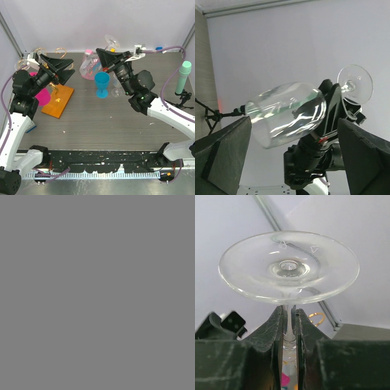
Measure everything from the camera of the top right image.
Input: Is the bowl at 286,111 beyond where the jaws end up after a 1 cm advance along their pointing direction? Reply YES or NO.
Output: YES
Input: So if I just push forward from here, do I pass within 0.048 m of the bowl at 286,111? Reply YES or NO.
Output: YES
